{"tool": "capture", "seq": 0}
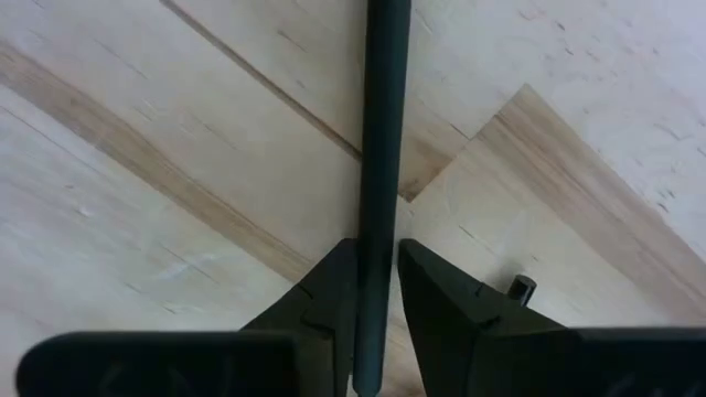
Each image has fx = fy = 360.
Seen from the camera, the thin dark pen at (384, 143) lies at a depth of 78 mm.
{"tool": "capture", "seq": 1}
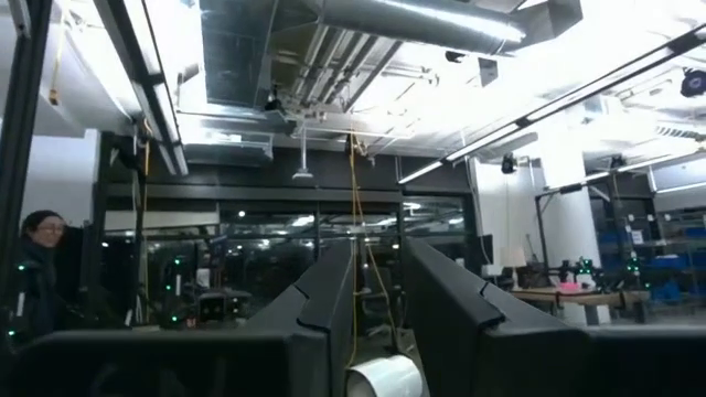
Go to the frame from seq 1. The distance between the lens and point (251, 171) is 4651 mm.
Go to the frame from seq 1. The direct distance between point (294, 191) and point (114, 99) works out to 2205 mm.
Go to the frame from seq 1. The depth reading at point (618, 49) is 2686 mm.
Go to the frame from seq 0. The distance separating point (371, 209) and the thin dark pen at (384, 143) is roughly 16 mm.
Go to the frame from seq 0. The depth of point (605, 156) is 83 mm.
